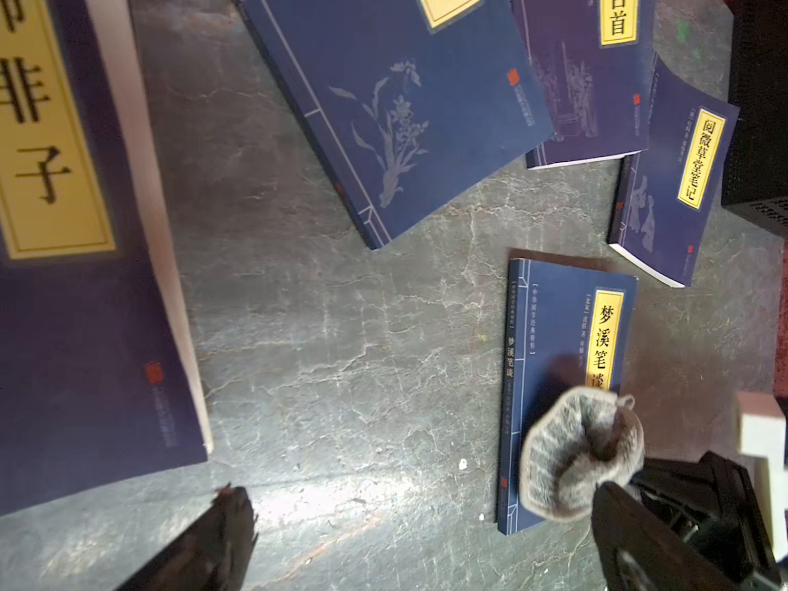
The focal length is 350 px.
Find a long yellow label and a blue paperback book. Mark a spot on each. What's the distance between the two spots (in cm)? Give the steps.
Long yellow label: pixel (709, 125), depth ≈ 36.4 cm
Blue paperback book: pixel (671, 176), depth ≈ 35.3 cm
Gap in the image plane ≈ 7.3 cm
Depth gap = 36.4 − 35.3 = 1.1 cm
Distance = √(gap in the image plane² + depth gap²) = √(7.3² + 1.1²) = 7.4 cm
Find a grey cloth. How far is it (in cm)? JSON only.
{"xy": [582, 445], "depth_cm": 25.6}
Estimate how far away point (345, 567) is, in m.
0.197
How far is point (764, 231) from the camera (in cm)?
52.2
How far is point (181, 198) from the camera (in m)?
0.153
